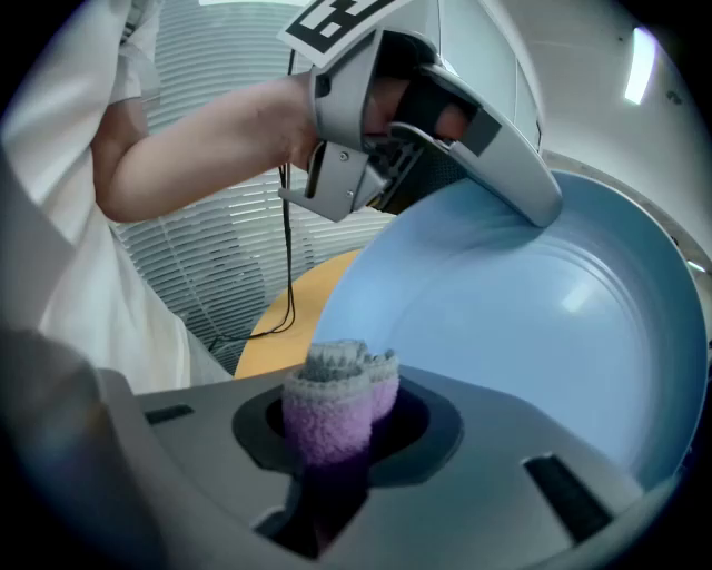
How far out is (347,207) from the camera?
10.3cm

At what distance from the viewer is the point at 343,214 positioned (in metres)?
0.106

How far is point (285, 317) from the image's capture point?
35.4cm

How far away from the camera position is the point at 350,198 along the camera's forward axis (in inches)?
3.90

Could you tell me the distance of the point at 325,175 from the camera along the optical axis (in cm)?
9.6
